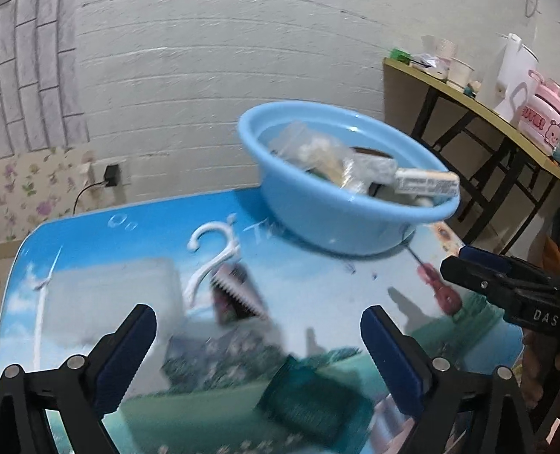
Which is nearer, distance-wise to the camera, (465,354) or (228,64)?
(465,354)

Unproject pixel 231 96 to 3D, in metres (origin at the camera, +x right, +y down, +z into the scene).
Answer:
(-0.125, -0.360, 0.645)

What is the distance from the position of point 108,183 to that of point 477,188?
42.98 inches

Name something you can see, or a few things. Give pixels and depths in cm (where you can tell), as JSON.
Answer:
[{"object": "pale translucent block", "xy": [108, 294], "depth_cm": 15.7}, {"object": "blue basin", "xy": [324, 212], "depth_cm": 21.6}, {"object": "worktop", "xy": [93, 242], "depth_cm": 22.2}, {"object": "white brick wall", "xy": [212, 55], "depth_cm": 54.6}, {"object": "white hanger", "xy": [225, 254]}]

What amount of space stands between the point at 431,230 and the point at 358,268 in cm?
16.9

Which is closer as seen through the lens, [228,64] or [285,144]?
[285,144]

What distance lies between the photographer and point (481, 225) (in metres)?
0.60

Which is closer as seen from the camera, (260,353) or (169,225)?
(260,353)

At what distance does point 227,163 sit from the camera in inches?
31.24

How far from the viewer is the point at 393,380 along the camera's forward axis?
7.4 centimetres

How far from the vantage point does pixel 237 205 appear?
0.989 ft

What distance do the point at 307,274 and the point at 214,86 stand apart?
589 mm

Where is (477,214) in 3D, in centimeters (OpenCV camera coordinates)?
(133.8, -9.6, 140.1)

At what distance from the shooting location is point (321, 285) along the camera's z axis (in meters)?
0.24

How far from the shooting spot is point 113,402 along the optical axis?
0.06 meters

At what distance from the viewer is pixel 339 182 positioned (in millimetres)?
206

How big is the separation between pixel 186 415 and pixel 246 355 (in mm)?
64

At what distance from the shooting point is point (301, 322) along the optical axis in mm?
205
